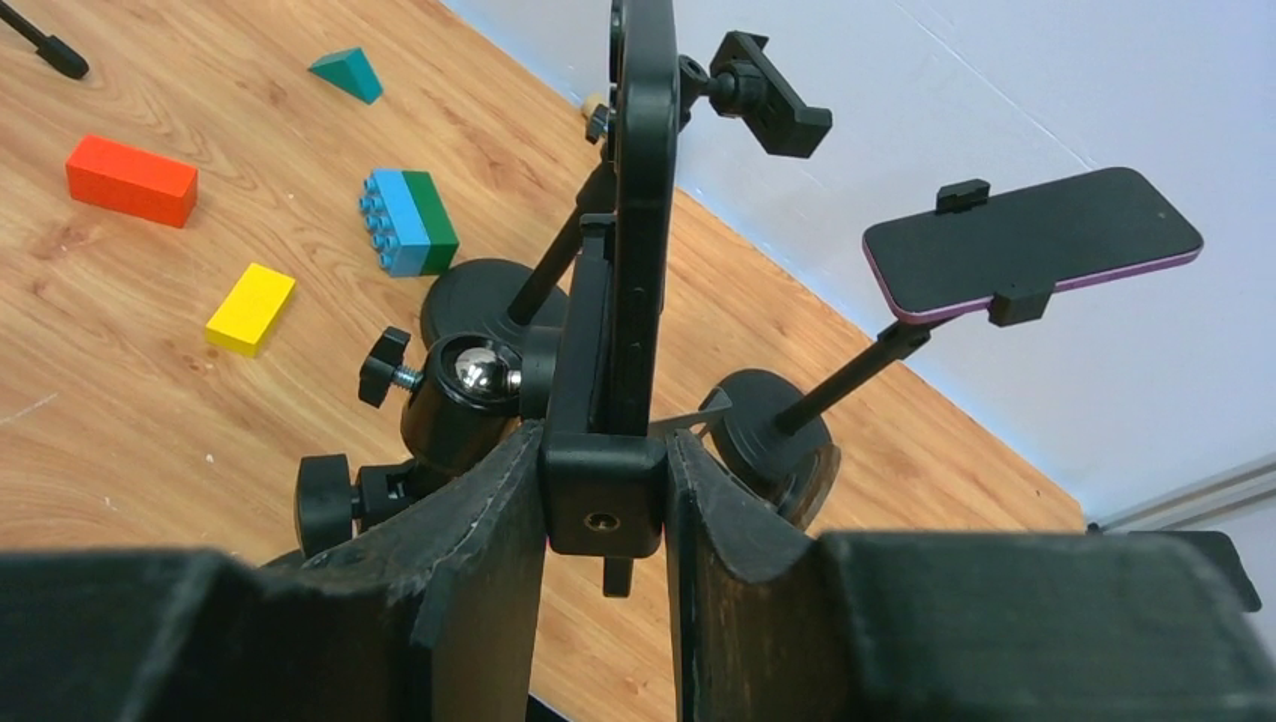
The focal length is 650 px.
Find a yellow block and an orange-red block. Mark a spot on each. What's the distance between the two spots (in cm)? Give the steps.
Yellow block: at (236, 330), depth ≈ 32.6 cm
Orange-red block: at (121, 179), depth ≈ 32.7 cm
Offset in the image plane ≈ 9.9 cm
Depth offset = 32.7 - 32.6 = 0.1 cm
Straight-line distance = sqrt(offset in the image plane^2 + depth offset^2) = sqrt(9.9^2 + 0.1^2) = 9.9 cm
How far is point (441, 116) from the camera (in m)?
0.523
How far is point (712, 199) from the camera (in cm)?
65.3
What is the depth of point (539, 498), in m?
0.125
